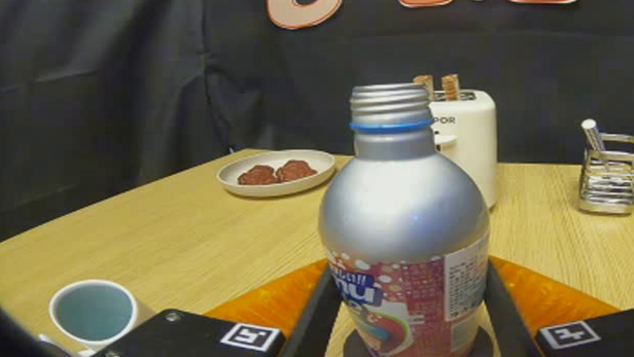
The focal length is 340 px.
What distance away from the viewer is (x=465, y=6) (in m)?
0.52

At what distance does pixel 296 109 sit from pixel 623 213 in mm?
784

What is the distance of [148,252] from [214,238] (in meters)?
0.10

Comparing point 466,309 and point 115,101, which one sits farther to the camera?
point 115,101

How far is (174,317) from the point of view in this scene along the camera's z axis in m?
0.09

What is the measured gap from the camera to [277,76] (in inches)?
34.75

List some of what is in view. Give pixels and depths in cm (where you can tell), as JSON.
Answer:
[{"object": "wire holder", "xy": [612, 175]}, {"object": "orange mat", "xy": [558, 299], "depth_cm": 8.5}, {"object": "white toaster", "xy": [467, 145], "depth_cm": 35.4}, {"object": "plate", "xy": [277, 172]}, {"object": "bottle", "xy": [403, 238], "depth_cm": 9.8}, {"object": "cup", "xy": [91, 312]}]

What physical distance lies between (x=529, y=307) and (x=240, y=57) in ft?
3.23

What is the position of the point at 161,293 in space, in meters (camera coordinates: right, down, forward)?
(-0.169, 0.137, 0.304)

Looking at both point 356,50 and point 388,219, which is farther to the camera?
point 356,50

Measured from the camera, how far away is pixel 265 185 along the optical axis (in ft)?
1.72

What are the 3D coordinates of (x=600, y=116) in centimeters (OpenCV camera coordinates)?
(51.4, -12.3, 44.8)

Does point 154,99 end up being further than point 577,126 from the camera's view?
Yes

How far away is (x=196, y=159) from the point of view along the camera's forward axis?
1.01 metres

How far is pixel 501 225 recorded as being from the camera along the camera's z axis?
13.46 inches

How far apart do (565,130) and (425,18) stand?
0.38 meters

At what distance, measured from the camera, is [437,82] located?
0.62 meters

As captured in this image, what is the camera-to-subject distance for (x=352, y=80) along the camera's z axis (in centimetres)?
74.3
